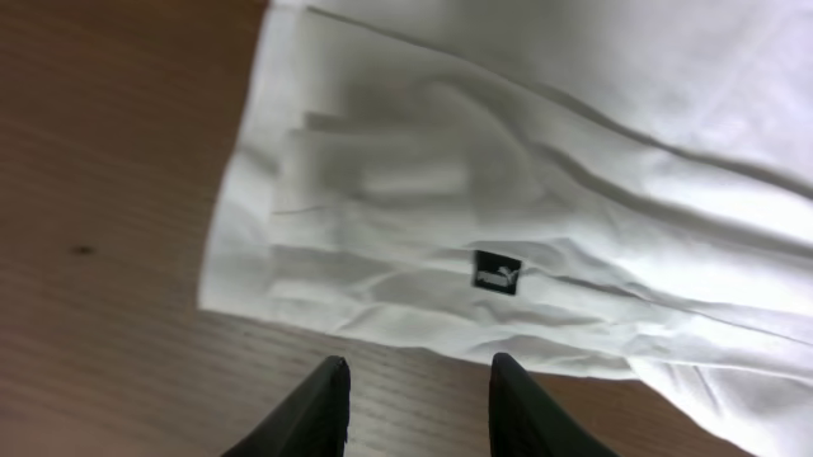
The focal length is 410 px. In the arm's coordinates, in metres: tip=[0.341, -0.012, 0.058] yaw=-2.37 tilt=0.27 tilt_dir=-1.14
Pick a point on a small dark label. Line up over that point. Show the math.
Small dark label: at (498, 268)
Spot straight below the gripper: (392, 282)
Offset right in the picture ~ 0.040 m
Offset up in the picture ~ 0.006 m
Picture right, in the arm's axes = (cos(yaw), sin(yaw)) = (cos(-2.37), sin(-2.37)) = (-0.717, -0.697)
Picture up, in the arm's axes = (-sin(yaw), cos(yaw)) = (0.697, -0.717)
Move = offset right * picture right + offset up * picture up = 0.040 * (-0.717, -0.697) + 0.006 * (0.697, -0.717) = (-0.024, -0.032) m
Goal = tip + move = (0.341, -0.012) + (-0.024, -0.032) = (0.317, -0.044) m
Distance to move = sqrt((-0.024)**2 + (-0.032)**2) = 0.040 m
Lined up already (within 0.02 m)? 0.040 >= 0.02, so no
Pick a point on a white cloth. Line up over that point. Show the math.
White cloth: at (572, 135)
Spot straight below the gripper: (392, 282)
Offset right in the picture ~ 0.069 m
Offset up in the picture ~ 0.056 m
Picture right, in the arm's axes = (cos(yaw), sin(yaw)) = (cos(-2.37), sin(-2.37)) = (-0.717, -0.697)
Picture up, in the arm's axes = (-sin(yaw), cos(yaw)) = (0.697, -0.717)
Move = offset right * picture right + offset up * picture up = 0.069 * (-0.717, -0.697) + 0.056 * (0.697, -0.717) = (-0.010, -0.088) m
Goal = tip + move = (0.341, -0.012) + (-0.010, -0.088) = (0.331, -0.100) m
Distance to move = sqrt((-0.010)**2 + (-0.088)**2) = 0.089 m
Lined up already (within 0.02 m)? 0.089 >= 0.02, so no
